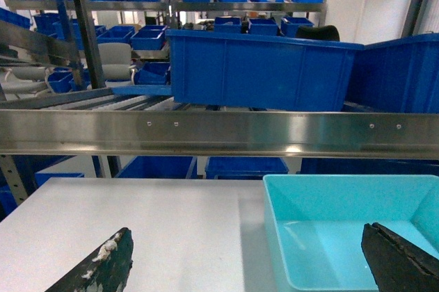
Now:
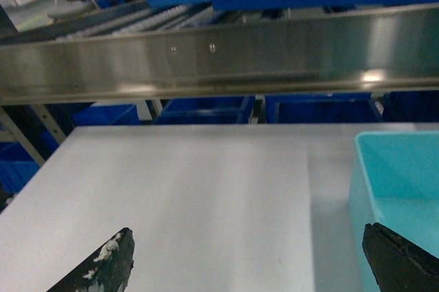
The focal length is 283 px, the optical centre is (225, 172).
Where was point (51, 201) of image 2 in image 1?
[31, 230]
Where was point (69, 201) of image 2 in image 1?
[50, 230]
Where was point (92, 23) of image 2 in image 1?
[65, 100]
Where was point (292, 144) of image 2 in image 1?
[228, 192]
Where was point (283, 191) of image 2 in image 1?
[222, 219]
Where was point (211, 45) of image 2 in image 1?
[175, 123]
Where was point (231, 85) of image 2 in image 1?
[186, 149]
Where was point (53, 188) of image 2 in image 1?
[33, 220]
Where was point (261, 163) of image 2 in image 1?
[206, 203]
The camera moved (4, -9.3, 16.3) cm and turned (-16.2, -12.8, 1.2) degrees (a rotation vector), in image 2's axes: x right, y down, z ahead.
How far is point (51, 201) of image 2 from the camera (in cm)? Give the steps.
In image 1: (31, 230)
Lens distortion: small
Corrected for the turn = (31, 230) rotated by (16.2, 12.8, -1.2) degrees = (116, 150)
Disparity in x = 116 − 51 = 65 px
Pixels from centre = 116 − 225 = -109 px
Depth = (focal length × move right − pixels from centre × move ahead) ÷ disparity = (283 × 4 − (-109) × 16.3) ÷ 65 = (1132 − (-1776.7)) ÷ 65 = 2908.7 ÷ 65 = 44.7 cm
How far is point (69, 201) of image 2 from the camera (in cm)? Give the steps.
In image 1: (50, 230)
Lens distortion: small
Corrected for the turn = (50, 230) rotated by (16.2, 12.8, -1.2) degrees = (131, 150)
Disparity in x = 131 − 69 = 62 px
Pixels from centre = 131 − 225 = -94 px
Depth = (focal length × move right − pixels from centre × move ahead) ÷ disparity = (283 × 4 − (-94) × 16.3) ÷ 62 = (1132 − (-1532.2)) ÷ 62 = 2664.2 ÷ 62 = 43.0 cm
